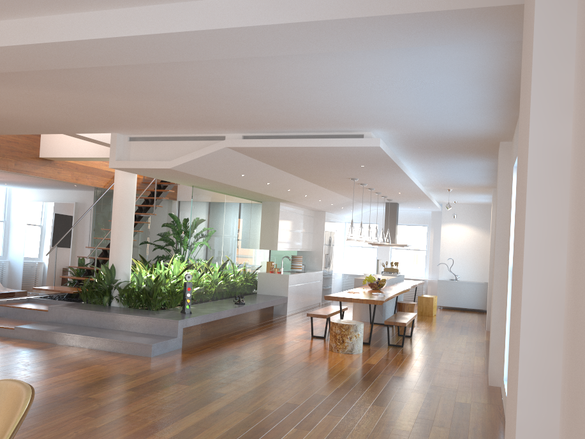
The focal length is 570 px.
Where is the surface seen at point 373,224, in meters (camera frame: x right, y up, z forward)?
(2.31, -0.16, 16.16)

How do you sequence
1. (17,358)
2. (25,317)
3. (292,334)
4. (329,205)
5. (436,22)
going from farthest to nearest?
(329,205)
(292,334)
(25,317)
(17,358)
(436,22)

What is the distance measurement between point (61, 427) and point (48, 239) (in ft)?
30.6

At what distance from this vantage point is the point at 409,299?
50.8 ft

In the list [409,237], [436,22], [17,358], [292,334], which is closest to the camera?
[436,22]

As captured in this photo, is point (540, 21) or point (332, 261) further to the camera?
point (332, 261)

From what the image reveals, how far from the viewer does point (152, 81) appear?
465cm

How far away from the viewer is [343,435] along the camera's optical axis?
170 inches

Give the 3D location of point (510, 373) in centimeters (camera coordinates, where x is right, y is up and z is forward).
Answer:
(87, -61, 226)

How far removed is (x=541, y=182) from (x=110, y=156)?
6.16 meters

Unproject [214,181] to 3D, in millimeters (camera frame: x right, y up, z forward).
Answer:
(-1115, 543, 8094)

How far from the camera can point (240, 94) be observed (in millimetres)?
4893

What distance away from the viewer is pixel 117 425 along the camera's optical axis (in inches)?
166

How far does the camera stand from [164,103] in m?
5.39

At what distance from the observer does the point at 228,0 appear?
10.4 feet

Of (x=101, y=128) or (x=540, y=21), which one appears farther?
(x=101, y=128)

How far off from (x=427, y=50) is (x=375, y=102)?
1.34 metres

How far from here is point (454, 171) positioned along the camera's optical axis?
8.93 meters

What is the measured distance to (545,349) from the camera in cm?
181

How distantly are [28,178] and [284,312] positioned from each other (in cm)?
543

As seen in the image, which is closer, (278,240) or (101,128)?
(101,128)

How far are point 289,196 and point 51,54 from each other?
7057 mm

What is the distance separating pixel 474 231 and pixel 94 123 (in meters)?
10.8
